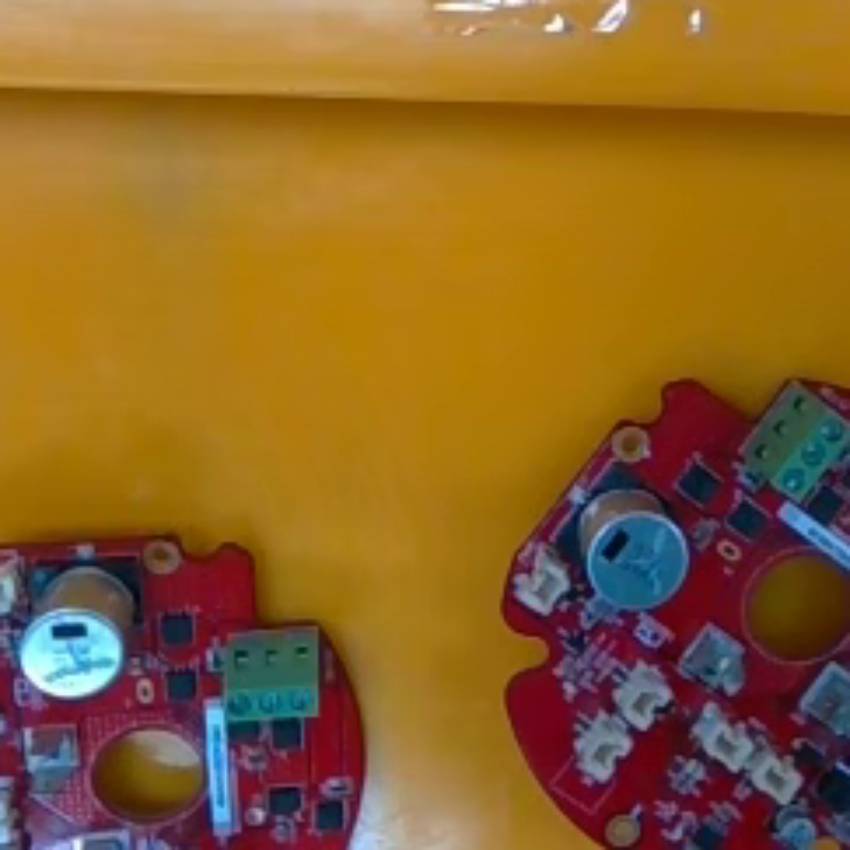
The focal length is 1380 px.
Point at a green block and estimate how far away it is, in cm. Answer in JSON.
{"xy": [264, 669], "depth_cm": 23.6}
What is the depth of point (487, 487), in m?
0.238
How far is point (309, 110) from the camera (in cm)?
21.9
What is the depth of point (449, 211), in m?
0.224
